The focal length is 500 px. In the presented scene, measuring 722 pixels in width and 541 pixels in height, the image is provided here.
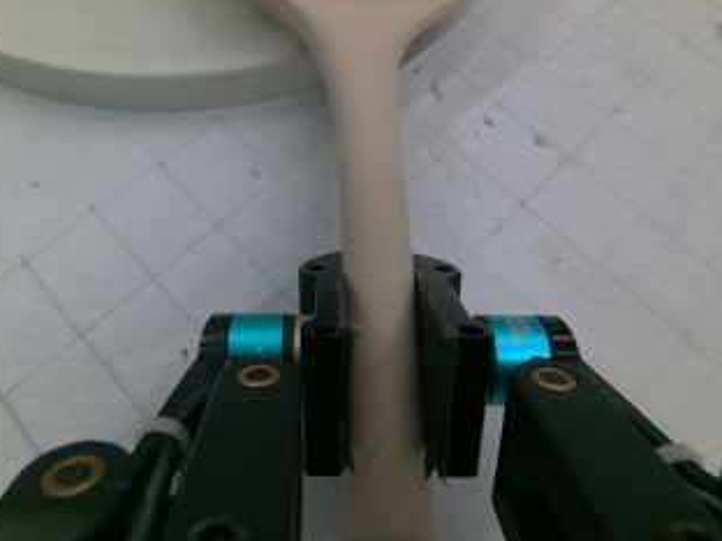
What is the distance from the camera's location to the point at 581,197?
133mm

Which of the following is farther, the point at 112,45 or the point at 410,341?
the point at 112,45

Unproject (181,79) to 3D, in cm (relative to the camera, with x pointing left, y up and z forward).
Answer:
(4.6, 4.8, 12.4)

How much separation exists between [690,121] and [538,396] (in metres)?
0.118

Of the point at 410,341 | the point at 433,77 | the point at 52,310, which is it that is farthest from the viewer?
the point at 433,77

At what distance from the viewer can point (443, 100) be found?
14.0cm

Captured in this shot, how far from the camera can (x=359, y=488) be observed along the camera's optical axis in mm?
79

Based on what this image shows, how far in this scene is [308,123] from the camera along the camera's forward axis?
13.4cm

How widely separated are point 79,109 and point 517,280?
0.400 feet

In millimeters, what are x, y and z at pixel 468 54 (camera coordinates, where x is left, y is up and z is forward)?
(-31, 62, 147)

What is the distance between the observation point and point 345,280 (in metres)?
0.090

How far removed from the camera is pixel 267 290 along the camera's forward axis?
0.117 metres

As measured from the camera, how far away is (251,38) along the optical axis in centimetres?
12.9

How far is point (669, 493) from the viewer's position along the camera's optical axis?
0.052m

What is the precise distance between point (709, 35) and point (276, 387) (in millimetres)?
170

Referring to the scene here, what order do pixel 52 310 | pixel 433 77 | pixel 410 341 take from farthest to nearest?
pixel 433 77 > pixel 52 310 > pixel 410 341

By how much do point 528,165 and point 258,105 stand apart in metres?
0.074

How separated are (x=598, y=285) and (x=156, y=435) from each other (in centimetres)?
10.5

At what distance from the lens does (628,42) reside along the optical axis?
6.04 inches

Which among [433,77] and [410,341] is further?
[433,77]

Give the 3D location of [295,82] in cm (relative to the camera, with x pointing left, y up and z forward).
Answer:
(1.8, 5.1, 13.4)

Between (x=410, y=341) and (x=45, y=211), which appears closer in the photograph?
(x=410, y=341)

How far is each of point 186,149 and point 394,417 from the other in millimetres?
89
